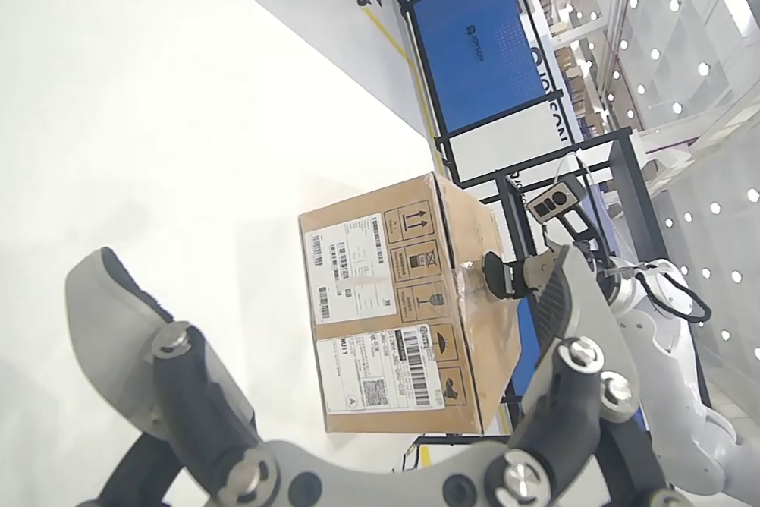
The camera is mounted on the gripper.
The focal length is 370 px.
Camera directions only: what left/right, up/down and forward/back move takes the white sticker at [380, 371] to the box at [417, 349]?
=> Right: 3.4 centimetres, then up: 2.6 centimetres, then back: 1.5 centimetres.
In the robot's view, is the white sticker wider than 3 centimetres?
=> Yes.
